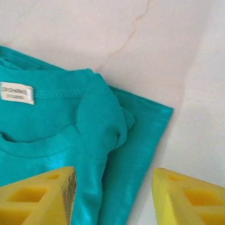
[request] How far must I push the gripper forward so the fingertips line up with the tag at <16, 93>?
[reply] Close to 9.3 centimeters.
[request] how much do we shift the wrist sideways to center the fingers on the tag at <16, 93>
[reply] Approximately 9.0 centimeters left.
